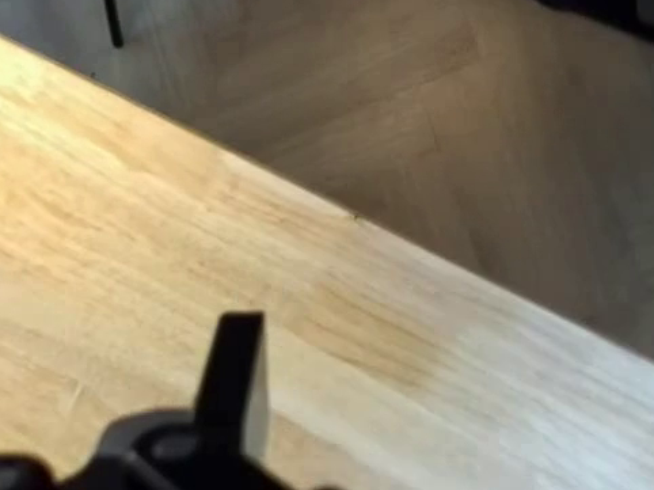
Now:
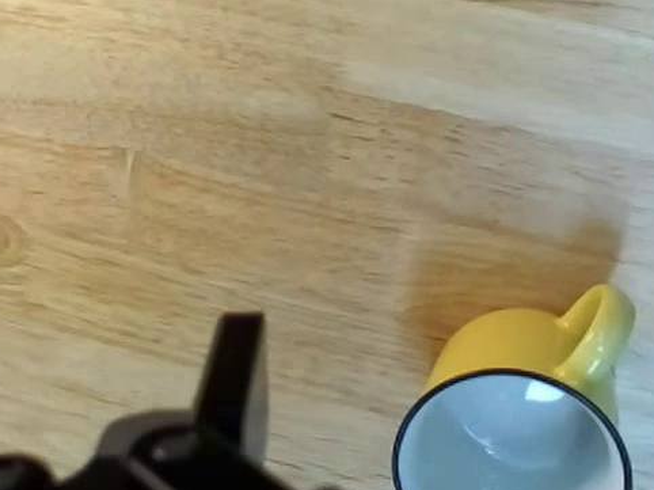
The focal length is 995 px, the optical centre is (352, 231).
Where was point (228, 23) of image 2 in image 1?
[172, 320]
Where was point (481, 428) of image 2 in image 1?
out of view
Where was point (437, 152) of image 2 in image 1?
[286, 450]
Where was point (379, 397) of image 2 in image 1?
out of view
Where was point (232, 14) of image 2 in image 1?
[177, 315]
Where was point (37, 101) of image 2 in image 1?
[29, 330]
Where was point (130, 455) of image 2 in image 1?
on the gripper
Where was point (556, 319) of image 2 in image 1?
out of view
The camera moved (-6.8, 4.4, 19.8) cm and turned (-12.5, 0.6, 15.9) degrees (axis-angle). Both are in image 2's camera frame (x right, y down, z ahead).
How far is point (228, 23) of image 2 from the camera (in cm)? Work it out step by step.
Same point in image 1: (172, 320)
Lens distortion: small
With the camera's turn undone = (172, 320) rotated by (12.5, -0.6, -15.9) degrees = (163, 152)
Shift in y = 152 - 23 = 129 px
Pixels from centre = 152 - 231 = -79 px
Depth = (focal length * move down - pixels from centre * move ahead) / shift = (995 * 4.4 - (-79) * 19.8) / 129 = (4378 - (-1564.2)) / 129 = 5942.2 / 129 = 46.1 cm
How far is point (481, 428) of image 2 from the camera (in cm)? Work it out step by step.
Same point in image 1: out of view, so can't triangulate
Depth by eye ~ 48.5 cm
